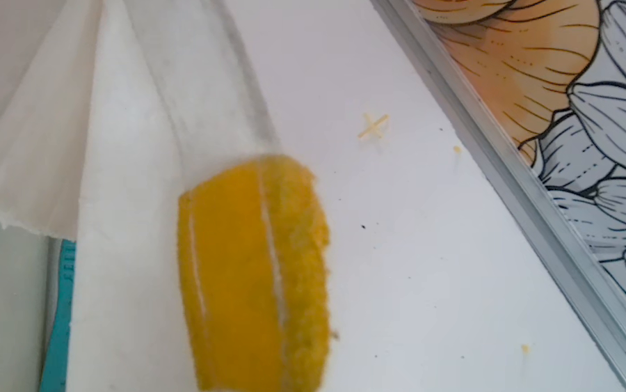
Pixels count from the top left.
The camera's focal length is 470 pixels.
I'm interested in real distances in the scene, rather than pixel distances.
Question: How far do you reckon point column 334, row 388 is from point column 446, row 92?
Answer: 23.9 cm or so.

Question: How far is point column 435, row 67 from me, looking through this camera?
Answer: 40.5 cm.

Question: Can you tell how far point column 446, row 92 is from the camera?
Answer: 40.0 cm or so.

